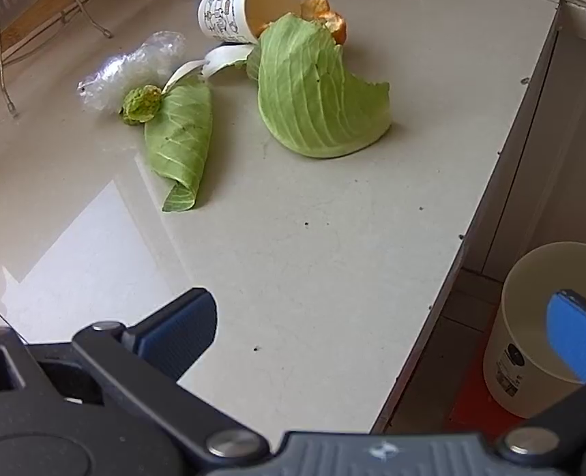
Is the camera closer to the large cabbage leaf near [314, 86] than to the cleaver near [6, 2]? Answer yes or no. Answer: yes
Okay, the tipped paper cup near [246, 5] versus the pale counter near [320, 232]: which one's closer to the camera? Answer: the pale counter
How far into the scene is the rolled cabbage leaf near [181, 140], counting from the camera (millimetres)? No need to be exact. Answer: 363 mm
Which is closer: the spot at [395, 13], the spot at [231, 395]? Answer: the spot at [231, 395]
